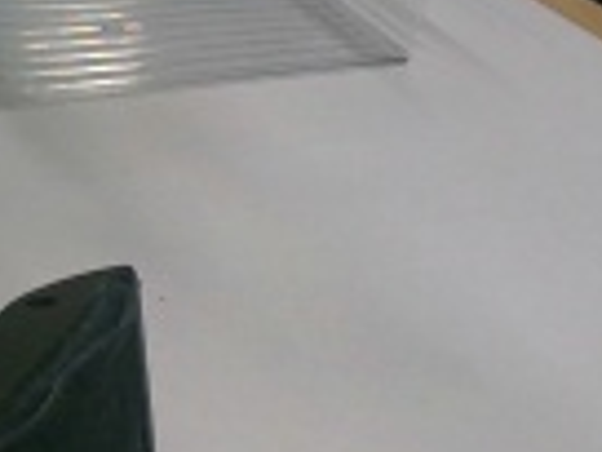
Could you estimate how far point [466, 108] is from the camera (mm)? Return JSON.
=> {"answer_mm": 416}
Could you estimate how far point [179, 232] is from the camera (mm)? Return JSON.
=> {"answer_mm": 307}
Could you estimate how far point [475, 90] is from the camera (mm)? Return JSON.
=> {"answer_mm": 431}
